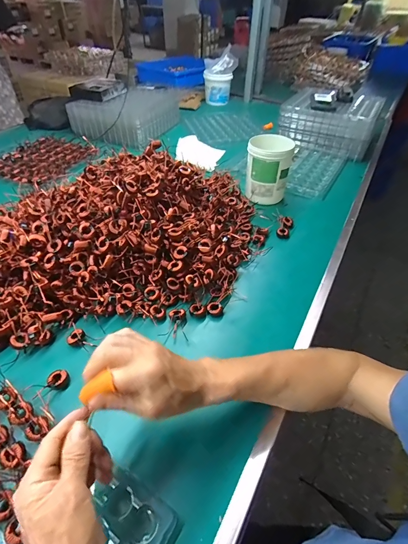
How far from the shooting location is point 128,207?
0.54m

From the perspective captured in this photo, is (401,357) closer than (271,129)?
No

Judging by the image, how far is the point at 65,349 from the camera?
1.556 ft

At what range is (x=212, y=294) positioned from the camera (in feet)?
1.75

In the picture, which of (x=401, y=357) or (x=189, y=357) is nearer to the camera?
(x=189, y=357)

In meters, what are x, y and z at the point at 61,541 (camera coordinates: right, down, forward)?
(-0.105, 0.199, 0.222)

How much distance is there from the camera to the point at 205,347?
468 millimetres

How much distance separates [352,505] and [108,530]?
36.43 inches

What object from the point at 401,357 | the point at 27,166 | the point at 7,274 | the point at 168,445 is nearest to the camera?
the point at 168,445

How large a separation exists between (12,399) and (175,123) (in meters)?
1.06

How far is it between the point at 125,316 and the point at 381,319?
126.1 cm

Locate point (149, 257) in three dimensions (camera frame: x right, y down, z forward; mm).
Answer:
(-98, -25, 534)

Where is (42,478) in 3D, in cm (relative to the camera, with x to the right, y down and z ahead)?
(-13.5, 17.4, 25.2)

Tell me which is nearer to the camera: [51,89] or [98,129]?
[98,129]

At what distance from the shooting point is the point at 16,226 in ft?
1.67

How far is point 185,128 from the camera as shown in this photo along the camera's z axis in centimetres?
111.2

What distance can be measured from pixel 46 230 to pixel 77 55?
134.6cm

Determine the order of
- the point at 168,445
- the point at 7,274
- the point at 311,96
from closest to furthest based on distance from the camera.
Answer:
the point at 168,445 → the point at 7,274 → the point at 311,96

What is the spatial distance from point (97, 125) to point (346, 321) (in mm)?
1256

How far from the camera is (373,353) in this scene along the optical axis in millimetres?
1323

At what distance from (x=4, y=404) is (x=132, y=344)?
8.37 inches

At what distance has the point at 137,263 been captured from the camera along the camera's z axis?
534 mm

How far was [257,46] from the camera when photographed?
1.21 meters
